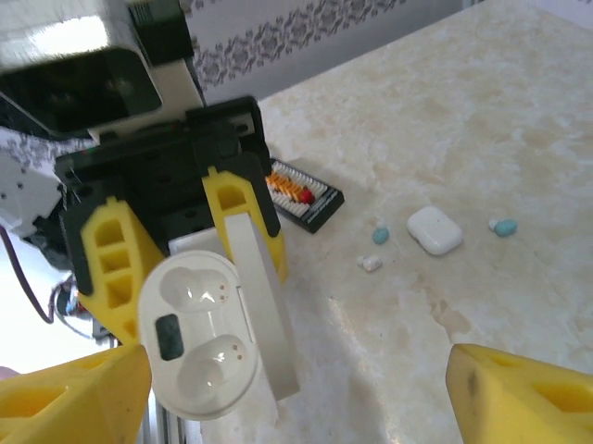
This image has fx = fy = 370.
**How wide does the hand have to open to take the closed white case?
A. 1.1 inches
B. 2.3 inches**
B.

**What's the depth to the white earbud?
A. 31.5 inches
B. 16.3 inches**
B.

